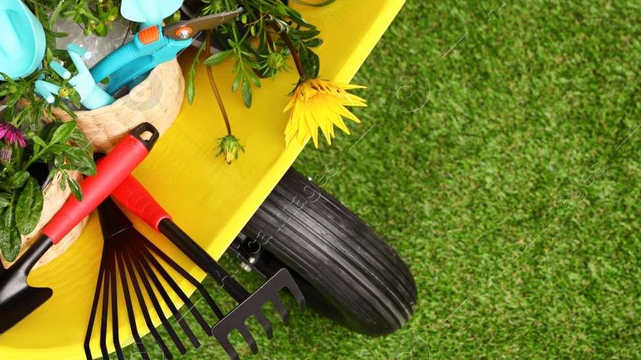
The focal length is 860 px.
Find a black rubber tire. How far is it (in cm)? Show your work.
Pixel: (329, 258)
Edges: (261, 207), (408, 317)
Size in pixels = √((408 - 261)² + (317 - 207)²) = 184 px
True size ≈ 20.5 cm
Distance = focal length × true size / size in pixels = 860 × 20.5 / 184 = 95.8 cm
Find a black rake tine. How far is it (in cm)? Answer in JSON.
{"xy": [91, 324], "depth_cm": 74.5}
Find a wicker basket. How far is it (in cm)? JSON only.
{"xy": [45, 217], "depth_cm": 73.6}
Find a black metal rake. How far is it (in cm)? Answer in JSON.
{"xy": [139, 290], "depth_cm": 73.3}
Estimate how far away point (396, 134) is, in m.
1.23
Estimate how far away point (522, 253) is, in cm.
121.9
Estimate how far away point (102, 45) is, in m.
0.76
